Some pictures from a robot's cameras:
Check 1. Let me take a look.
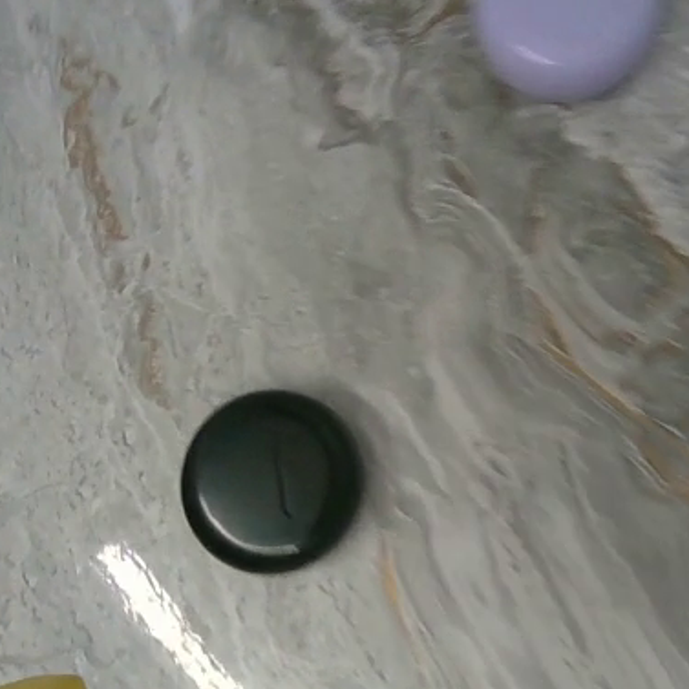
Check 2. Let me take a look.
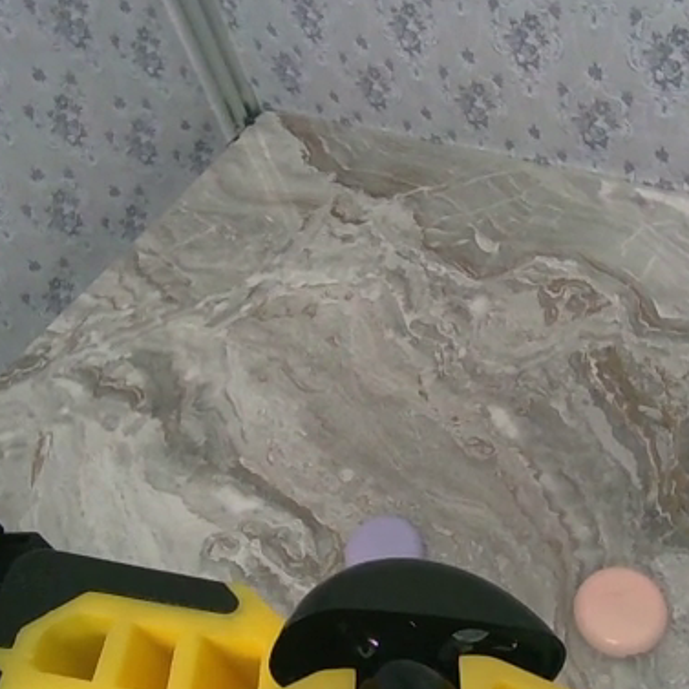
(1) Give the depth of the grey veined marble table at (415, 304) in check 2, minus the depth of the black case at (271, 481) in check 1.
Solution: 39.1 cm.
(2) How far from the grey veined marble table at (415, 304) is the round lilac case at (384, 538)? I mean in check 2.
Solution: Approx. 21.4 cm.
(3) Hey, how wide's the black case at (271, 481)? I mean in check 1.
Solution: Approx. 4.7 cm.
